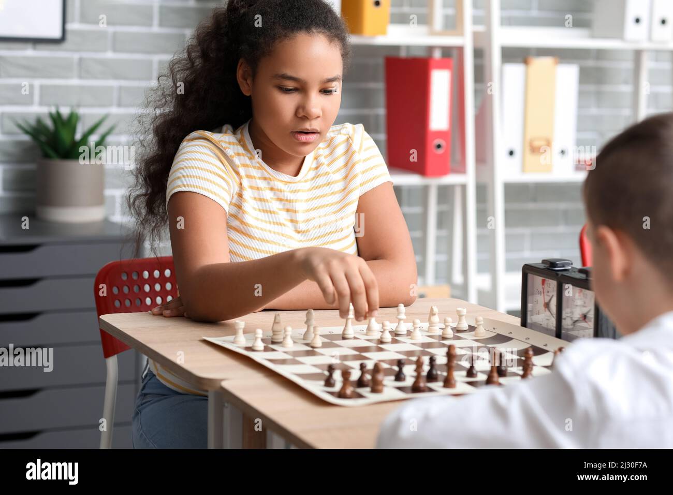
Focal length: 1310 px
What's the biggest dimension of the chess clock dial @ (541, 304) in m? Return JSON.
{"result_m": 0.09}

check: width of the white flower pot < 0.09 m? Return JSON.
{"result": false}

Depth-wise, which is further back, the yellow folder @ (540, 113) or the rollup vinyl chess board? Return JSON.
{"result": "yellow folder"}

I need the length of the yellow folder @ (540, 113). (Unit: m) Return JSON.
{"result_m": 0.31}

